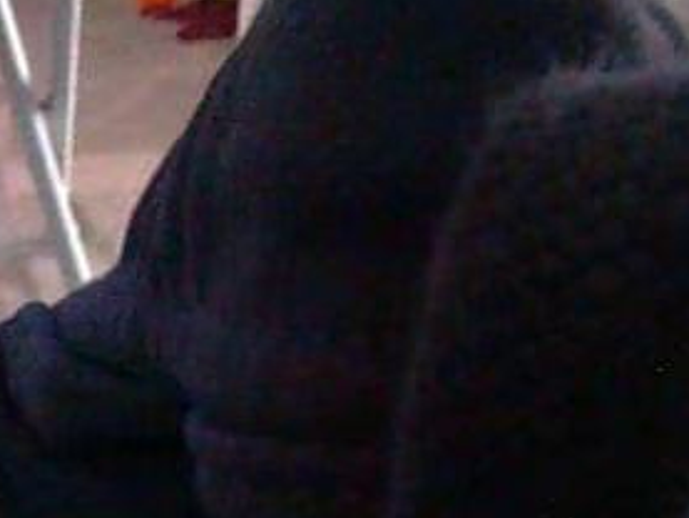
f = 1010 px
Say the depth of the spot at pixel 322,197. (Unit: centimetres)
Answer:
6.7 centimetres
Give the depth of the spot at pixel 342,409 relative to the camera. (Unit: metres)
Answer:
0.064 metres
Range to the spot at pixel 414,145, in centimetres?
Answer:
6.6 centimetres
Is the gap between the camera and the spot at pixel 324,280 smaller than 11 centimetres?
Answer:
yep
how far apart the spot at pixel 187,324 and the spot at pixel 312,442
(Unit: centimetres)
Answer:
2.0 centimetres
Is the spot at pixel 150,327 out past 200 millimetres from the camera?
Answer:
nope
